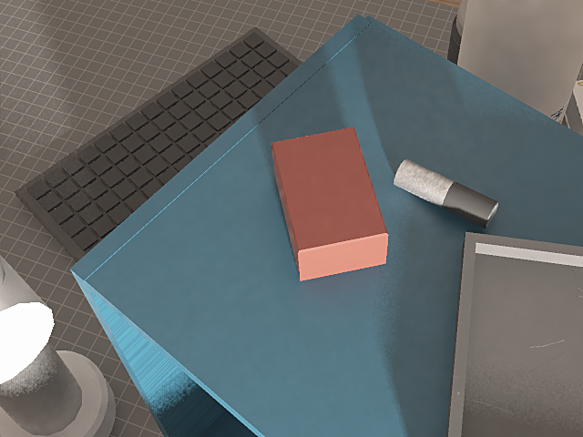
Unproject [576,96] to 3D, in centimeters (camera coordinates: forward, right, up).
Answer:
(77.6, 26.5, 11.4)

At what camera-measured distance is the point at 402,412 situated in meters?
0.356

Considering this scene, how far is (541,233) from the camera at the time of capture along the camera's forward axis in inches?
15.74

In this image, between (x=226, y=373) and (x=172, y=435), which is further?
(x=172, y=435)

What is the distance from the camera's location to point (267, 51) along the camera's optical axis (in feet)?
2.795

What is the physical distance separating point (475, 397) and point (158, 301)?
15.0cm

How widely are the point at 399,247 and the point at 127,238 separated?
0.132 metres

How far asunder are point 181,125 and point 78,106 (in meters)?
0.118

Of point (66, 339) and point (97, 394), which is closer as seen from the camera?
point (97, 394)

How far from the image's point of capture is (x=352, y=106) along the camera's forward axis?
44.8cm

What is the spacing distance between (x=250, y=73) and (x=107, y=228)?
0.219m

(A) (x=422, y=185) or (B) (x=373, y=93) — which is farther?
(B) (x=373, y=93)

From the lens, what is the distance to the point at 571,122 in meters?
0.794

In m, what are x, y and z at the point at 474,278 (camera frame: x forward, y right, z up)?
(0.385, 0.084, -0.028)

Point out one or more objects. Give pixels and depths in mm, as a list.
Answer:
- box (329, 204): 382 mm

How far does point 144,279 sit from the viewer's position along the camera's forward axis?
0.397 metres

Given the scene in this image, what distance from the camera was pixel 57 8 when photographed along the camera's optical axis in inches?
36.44

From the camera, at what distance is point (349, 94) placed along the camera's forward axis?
453 mm
